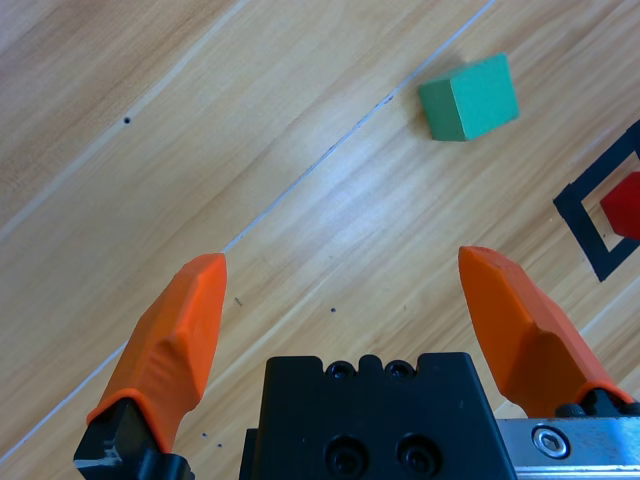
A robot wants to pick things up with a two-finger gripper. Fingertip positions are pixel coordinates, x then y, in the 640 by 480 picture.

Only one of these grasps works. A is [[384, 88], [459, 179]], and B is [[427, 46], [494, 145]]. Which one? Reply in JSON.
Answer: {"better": "B", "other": "slips"}

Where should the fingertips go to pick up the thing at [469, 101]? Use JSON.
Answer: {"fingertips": [[440, 57], [465, 145]]}

